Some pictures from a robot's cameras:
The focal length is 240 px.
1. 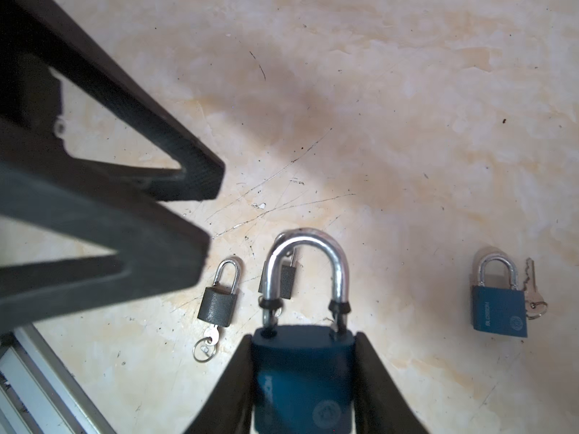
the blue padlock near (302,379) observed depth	7.5 centimeters
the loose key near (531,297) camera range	20.2 centimeters
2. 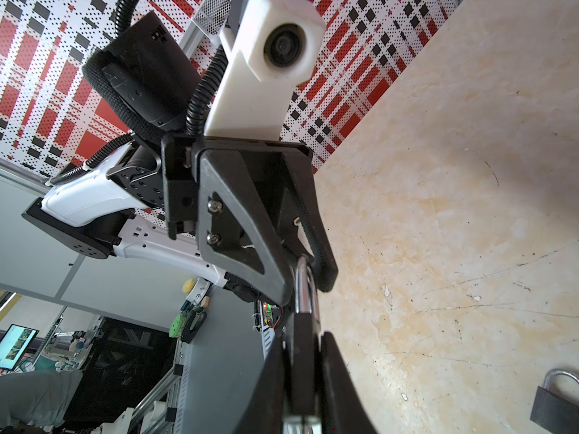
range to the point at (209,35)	51.9 centimeters
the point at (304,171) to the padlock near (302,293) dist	7.6 centimeters
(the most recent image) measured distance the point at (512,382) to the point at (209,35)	70.6 centimeters
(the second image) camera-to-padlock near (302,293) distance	9.9 centimeters
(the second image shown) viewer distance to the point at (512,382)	23.1 centimeters
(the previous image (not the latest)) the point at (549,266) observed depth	20.5 centimeters
